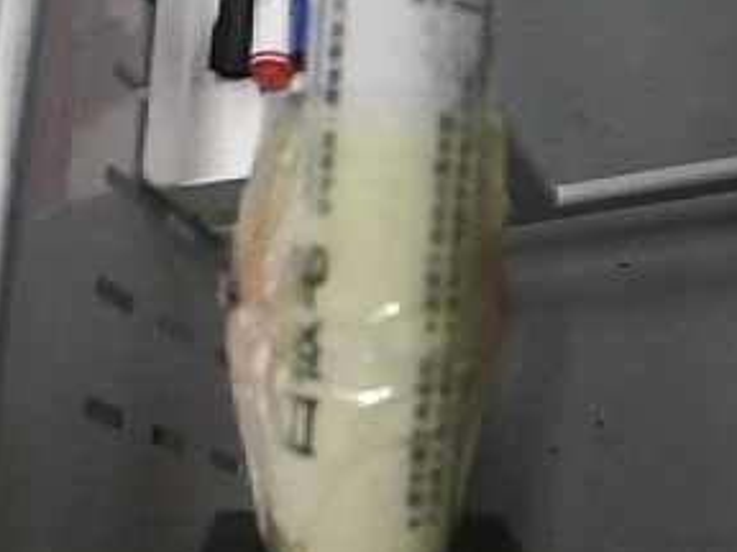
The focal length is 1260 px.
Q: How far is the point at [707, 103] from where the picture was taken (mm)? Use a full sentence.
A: The range from the camera to the point at [707, 103] is 1194mm.
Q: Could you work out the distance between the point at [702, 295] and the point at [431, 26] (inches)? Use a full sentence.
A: A straight line from the point at [702, 295] to the point at [431, 26] would be 42.6in long.
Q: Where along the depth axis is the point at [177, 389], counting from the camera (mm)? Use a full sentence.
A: Looking through the camera, the point at [177, 389] is about 455mm away.
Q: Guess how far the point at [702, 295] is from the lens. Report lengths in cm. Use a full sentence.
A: The point at [702, 295] appears at a camera distance of 113.7cm.
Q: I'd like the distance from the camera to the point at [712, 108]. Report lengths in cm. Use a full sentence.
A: The z-distance from the camera to the point at [712, 108] is 119.0cm.
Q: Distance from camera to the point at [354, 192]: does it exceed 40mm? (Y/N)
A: Y
